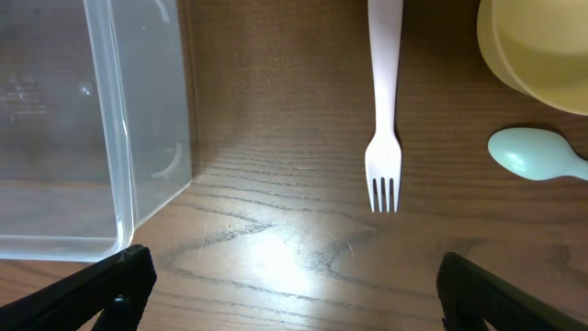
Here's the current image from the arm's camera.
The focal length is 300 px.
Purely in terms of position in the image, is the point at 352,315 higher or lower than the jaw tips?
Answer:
The point at 352,315 is lower in the image.
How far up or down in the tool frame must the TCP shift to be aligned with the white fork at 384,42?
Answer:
In the gripper frame, the vertical correction needed to align with the white fork at 384,42 is 6.3 centimetres up.
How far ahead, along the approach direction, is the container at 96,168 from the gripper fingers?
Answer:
15.7 centimetres in the pointing direction.
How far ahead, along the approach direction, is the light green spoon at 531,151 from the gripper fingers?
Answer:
11.2 centimetres in the pointing direction.
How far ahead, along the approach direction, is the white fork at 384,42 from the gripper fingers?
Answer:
14.0 centimetres in the pointing direction.
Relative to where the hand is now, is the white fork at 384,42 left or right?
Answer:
Right, I think.
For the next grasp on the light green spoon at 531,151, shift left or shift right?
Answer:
I'm going with right.
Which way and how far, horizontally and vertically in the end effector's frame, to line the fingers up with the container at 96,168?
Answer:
The alignment correction needed for the container at 96,168 in the tool frame is 16.8 centimetres to the left and 3.8 centimetres down.
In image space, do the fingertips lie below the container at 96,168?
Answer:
Yes.
